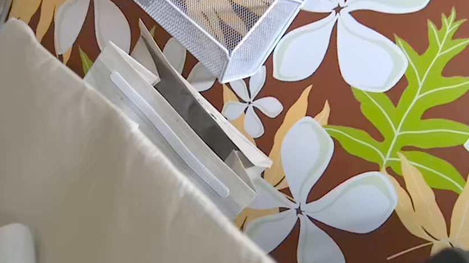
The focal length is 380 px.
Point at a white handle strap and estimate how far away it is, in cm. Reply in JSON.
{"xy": [120, 83], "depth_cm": 35.3}
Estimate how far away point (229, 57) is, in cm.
43.6
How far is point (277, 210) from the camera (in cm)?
62.3
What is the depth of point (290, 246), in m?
0.631
